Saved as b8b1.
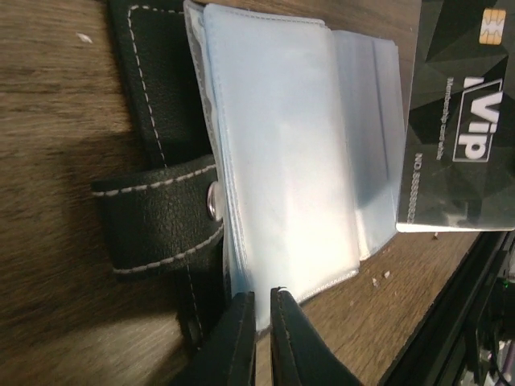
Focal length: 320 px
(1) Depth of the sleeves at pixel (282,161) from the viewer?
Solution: 97 mm
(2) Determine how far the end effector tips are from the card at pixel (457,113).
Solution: 100 mm
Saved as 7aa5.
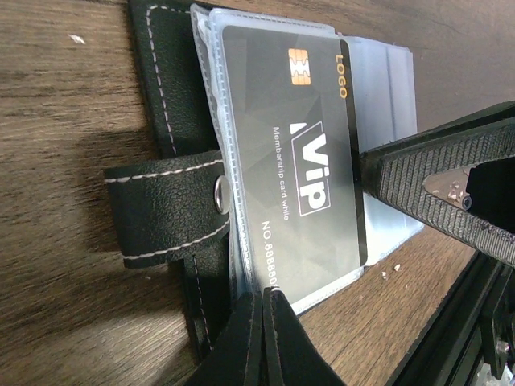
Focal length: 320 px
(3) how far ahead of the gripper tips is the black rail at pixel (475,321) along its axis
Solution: 135 mm
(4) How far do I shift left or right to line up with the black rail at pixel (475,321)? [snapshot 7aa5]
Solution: right: 192 mm
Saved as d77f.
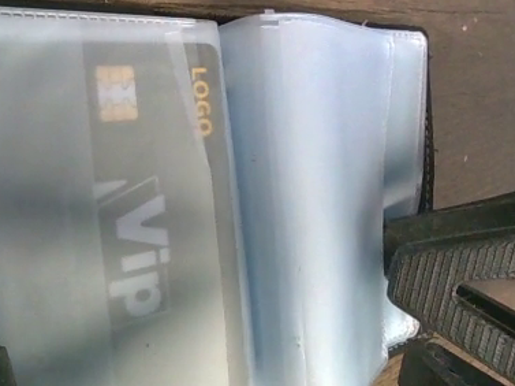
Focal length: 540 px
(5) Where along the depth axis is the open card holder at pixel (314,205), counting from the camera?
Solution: 129 mm
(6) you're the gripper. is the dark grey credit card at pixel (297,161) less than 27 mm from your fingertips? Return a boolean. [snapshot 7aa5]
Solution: false
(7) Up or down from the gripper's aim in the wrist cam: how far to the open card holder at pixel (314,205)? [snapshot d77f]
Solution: up: 12 mm
